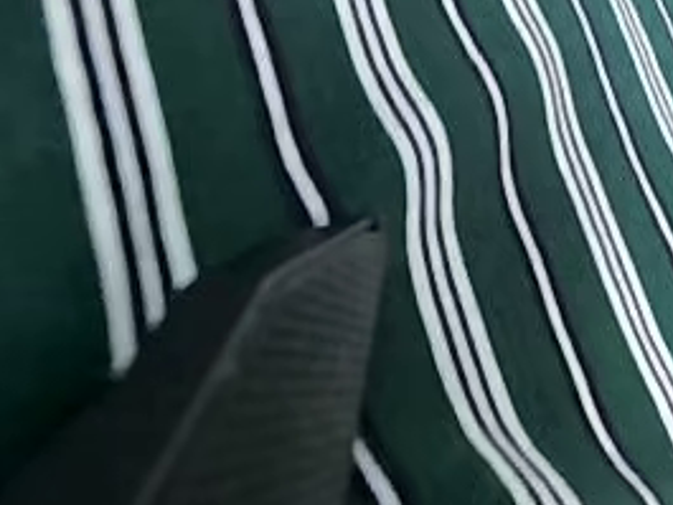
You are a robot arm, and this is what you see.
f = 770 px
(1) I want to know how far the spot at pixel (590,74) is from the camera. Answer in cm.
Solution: 17.3 centimetres.
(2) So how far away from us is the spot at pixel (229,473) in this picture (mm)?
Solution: 68 millimetres.
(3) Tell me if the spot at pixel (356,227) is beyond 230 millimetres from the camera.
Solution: No.
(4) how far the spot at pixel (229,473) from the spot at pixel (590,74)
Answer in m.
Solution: 0.138 metres.
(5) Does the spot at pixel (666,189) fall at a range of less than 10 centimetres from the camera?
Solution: No.
